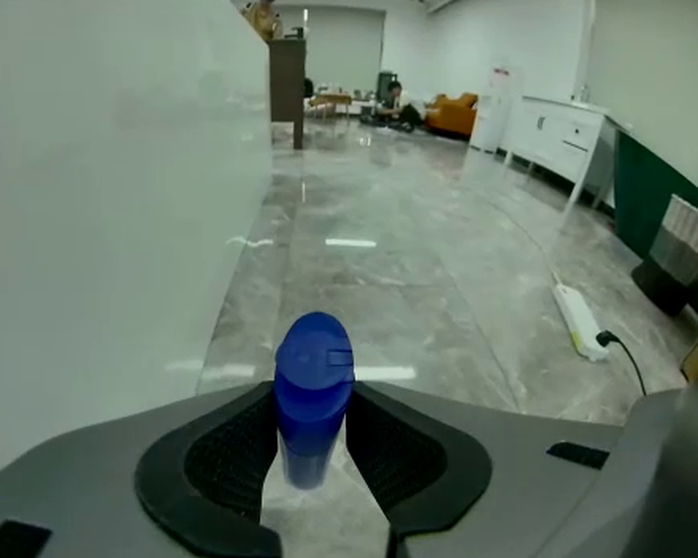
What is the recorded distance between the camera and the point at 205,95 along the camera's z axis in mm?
267

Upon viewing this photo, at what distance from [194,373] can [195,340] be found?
0.163ft

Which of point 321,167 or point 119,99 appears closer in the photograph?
point 119,99

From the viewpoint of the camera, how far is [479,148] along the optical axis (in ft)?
9.65

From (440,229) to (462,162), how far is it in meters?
1.51

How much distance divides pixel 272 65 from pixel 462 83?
3795 mm

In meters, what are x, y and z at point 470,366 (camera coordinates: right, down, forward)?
(0.216, 0.154, 0.404)

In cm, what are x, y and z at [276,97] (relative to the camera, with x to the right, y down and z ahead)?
(-44.0, -121.2, 130.3)

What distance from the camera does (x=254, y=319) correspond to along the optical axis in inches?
16.46

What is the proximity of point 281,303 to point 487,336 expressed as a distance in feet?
1.37

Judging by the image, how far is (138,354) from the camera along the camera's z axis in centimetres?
17.0

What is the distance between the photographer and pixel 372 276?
0.56m

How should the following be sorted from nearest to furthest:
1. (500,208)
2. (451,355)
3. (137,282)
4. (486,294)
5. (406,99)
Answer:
(137,282) < (451,355) < (486,294) < (500,208) < (406,99)

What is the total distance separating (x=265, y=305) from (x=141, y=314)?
275 mm

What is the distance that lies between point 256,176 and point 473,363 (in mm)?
764

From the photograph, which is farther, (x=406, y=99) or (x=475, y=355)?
(x=406, y=99)

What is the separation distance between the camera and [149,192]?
17.7 centimetres

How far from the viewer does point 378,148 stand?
1.89m

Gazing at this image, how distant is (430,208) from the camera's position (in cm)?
93.2

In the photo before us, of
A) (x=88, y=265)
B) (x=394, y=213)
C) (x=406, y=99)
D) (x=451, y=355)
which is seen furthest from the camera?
(x=406, y=99)

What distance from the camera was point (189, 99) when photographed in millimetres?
222

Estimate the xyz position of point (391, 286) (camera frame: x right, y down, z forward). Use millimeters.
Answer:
(95, 16, 544)

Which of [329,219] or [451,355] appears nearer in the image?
[451,355]
